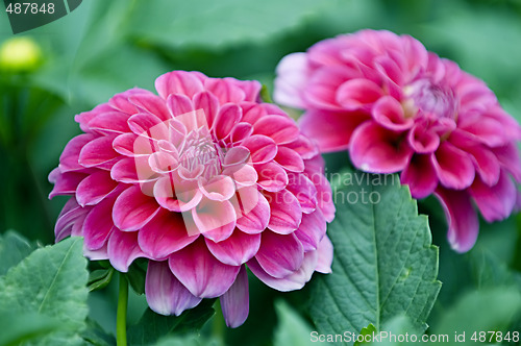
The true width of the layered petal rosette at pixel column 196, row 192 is 0.099 metres.
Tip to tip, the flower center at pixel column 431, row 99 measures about 0.023 metres.
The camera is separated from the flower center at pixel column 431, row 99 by 0.386 metres.
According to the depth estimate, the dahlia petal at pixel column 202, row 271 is 0.317 metres from the camera.
